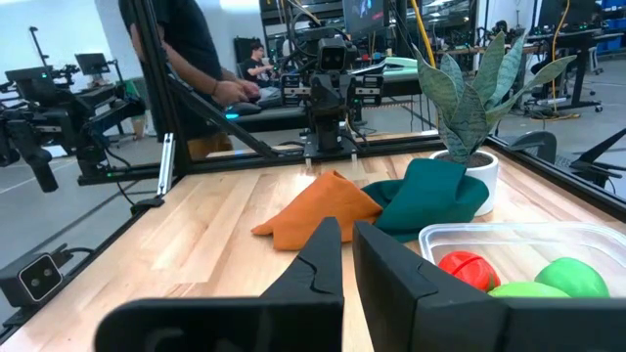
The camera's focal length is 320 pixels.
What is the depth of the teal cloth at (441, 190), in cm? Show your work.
Real span ≈ 12.2 cm
Opposite edges: (383, 209), (477, 179)
Span in pixels = √((477 - 383)² + (209 - 179)²) = 99 px
Distance = focal length × real span / span in pixels = 320 × 12.2 / 99 = 39.4 cm
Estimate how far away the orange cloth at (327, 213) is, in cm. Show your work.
Real span ≈ 13.2 cm
Opposite edges: (282, 249), (359, 189)
Span in pixels = √((359 - 282)² + (249 - 189)²) = 98 px
Distance = focal length × real span / span in pixels = 320 × 13.2 / 98 = 43.1 cm
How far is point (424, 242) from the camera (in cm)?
30.6
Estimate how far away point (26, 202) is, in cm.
290.2
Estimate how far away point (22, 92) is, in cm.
63.8
